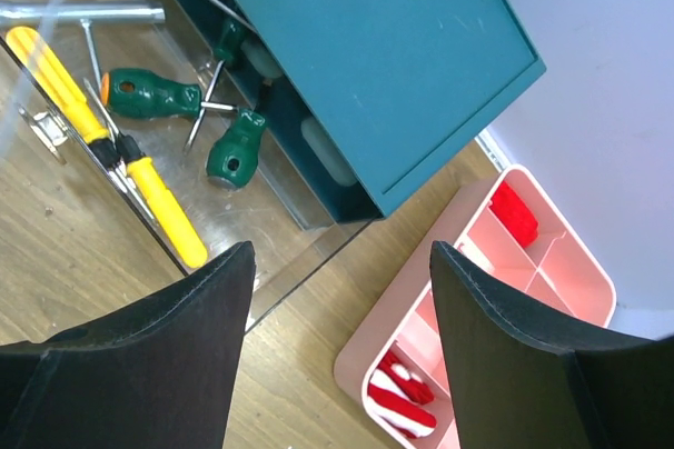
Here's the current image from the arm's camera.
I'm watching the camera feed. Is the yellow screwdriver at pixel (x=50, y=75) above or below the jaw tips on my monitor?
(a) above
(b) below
(a)

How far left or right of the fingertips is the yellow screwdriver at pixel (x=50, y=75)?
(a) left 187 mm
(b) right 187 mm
(a)

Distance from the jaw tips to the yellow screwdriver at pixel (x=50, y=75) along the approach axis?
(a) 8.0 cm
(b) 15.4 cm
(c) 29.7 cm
(b)

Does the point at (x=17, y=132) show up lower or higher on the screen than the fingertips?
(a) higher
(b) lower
(a)

